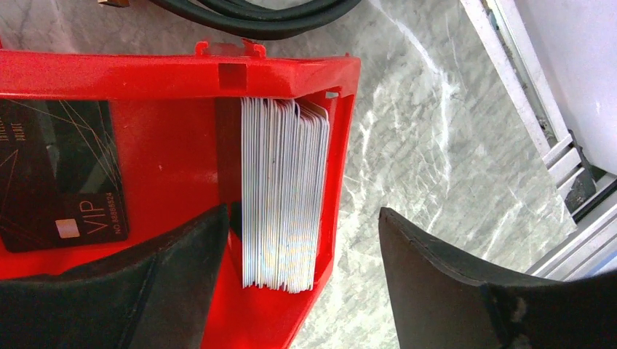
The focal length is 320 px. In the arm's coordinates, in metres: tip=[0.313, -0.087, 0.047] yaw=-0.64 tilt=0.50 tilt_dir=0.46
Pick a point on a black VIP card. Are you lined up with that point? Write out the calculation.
Black VIP card: pixel (62, 210)
Going straight down, the gripper lands at: (302, 212)
Offset right in the image: about -0.110 m
Offset up in the image: about 0.002 m
Image right, in the arm's axes = (cos(yaw), sin(yaw)) = (cos(-0.64), sin(-0.64)) = (0.802, -0.597)
Image up, in the arm's axes = (-sin(yaw), cos(yaw)) = (0.597, 0.802)
Move = offset right * image right + offset up * image up = -0.110 * (0.802, -0.597) + 0.002 * (0.597, 0.802) = (-0.087, 0.067) m
Goal = tip + move = (0.313, -0.087) + (-0.087, 0.067) = (0.226, -0.020) m
Length of the move = sqrt((-0.087)^2 + 0.067^2) = 0.110 m
Lined up (within 0.02 m)? 0.110 >= 0.02, so no
